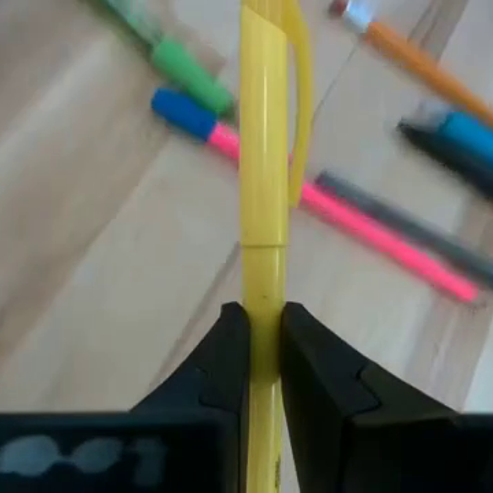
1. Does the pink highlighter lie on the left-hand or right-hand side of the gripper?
left
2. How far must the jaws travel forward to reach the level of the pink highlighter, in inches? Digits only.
3.0
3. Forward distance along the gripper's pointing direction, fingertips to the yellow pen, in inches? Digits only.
0.4
